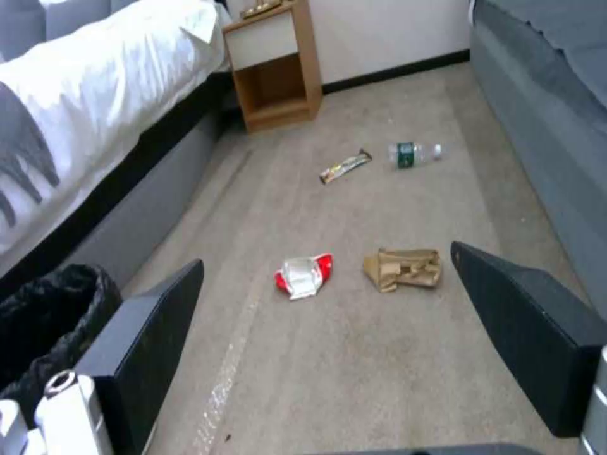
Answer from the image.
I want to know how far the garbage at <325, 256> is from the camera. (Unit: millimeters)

The camera is 836 millimeters from the garbage at <325, 256>.

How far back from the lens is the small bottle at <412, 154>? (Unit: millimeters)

Roughly 1056 millimeters from the viewpoint.

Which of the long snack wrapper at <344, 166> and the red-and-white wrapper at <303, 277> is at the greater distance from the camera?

It would be the long snack wrapper.

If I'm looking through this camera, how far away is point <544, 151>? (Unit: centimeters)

It's 70.0 centimeters away.

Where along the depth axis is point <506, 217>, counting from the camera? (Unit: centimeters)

Maybe 79.1 centimeters.

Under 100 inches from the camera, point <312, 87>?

Yes

